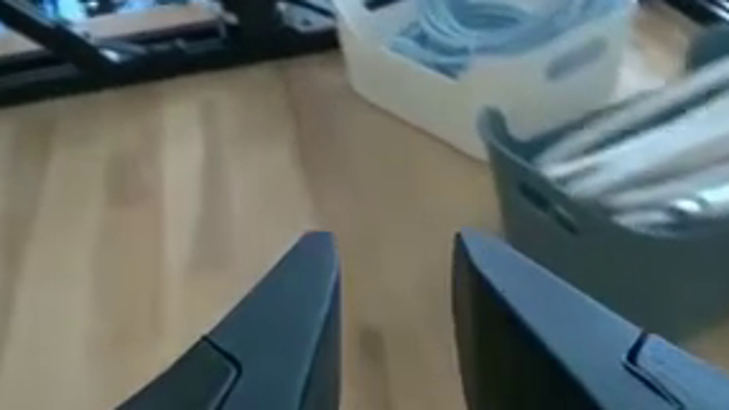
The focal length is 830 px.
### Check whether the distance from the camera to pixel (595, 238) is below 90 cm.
yes

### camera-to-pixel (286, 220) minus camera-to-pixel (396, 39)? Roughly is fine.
roughly -11 cm

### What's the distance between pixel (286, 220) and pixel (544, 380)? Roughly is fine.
roughly 44 cm

